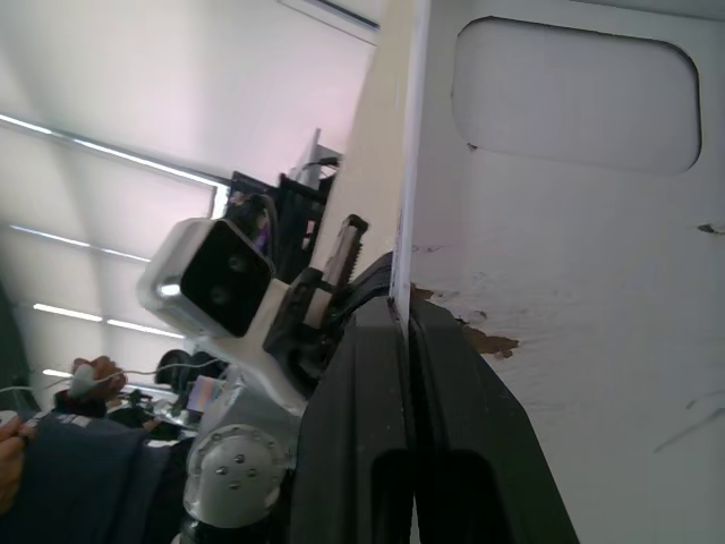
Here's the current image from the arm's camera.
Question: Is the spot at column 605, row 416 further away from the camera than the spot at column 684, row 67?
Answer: Nope.

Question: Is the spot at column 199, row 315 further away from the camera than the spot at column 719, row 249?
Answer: Yep.

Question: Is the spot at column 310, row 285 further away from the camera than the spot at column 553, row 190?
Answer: Yep.

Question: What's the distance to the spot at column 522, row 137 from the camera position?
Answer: 120 mm.

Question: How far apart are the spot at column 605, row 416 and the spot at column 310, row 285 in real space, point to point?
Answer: 134 mm.

